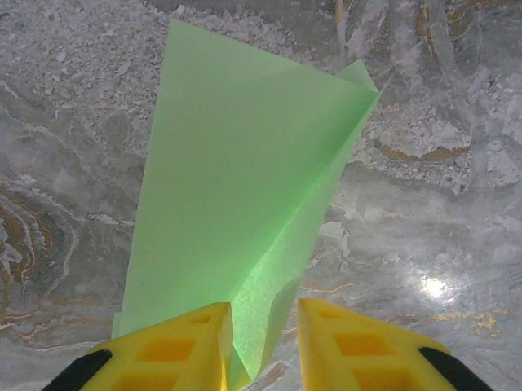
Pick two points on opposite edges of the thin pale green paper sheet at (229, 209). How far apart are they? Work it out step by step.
Real size ~ 7.2 cm
Endpoints: (141, 191), (318, 229)
Size in pixels = sqrt((318 - 141)**2 + (229 - 191)**2) = 181 px
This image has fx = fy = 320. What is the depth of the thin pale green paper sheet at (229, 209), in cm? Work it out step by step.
Distance = focal length * real size / size in pixels = 320 * 7.2 / 181 = 12.7 cm
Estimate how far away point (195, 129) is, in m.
0.12
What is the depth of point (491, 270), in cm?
13.8
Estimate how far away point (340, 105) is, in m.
0.12
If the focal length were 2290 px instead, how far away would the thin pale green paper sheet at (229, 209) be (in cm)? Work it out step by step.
Distance = focal length * real size / size in pixels = 2290 * 7.2 / 181 = 91.1 cm
